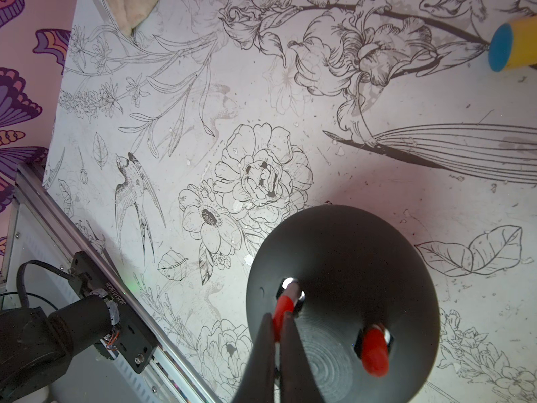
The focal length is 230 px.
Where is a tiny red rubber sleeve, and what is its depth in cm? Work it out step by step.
Location: (374, 356)
Edge pixels: (361, 353), (388, 351)
Size in the image = sqrt((388 - 361)**2 + (353 - 351)**2) = 27 px
Real size ~ 1.0 cm
Distance from the camera = focal length * real size / size in the image = 230 * 1.0 / 27 = 8.5 cm
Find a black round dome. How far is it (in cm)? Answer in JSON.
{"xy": [356, 266], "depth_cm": 10.8}
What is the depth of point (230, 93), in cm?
23.6
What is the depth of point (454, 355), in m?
0.185
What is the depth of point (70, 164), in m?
0.364
